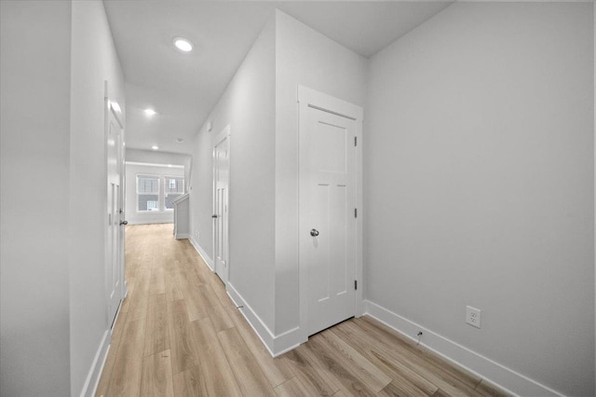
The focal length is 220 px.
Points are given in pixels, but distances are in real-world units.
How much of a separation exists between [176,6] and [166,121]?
3185 mm

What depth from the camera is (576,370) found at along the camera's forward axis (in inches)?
44.9

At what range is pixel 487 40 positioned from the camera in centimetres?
144

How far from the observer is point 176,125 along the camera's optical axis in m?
4.60

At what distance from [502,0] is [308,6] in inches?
49.7

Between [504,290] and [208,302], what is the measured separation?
2628mm

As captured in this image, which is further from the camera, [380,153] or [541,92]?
[380,153]

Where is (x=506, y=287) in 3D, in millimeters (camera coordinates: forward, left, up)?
(1366, -1322, -565)

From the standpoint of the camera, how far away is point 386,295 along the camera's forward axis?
205 centimetres

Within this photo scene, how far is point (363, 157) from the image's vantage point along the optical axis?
87.7 inches

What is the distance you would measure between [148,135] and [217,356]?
5650 mm

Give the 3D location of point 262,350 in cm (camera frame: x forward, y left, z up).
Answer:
(167, 28, -118)

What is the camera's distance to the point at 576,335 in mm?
1140

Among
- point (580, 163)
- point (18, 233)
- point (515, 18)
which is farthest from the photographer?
point (515, 18)

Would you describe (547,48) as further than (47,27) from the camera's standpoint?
Yes

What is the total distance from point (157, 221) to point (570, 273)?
1078 centimetres

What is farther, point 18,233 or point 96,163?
point 96,163

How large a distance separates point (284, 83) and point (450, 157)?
1.39 meters

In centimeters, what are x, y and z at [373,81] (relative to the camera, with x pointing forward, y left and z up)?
(219, -77, 119)

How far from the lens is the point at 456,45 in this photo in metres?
1.59

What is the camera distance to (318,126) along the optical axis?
1.90 metres

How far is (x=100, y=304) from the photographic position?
154 centimetres

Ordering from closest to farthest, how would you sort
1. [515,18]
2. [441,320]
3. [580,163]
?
[580,163] → [515,18] → [441,320]
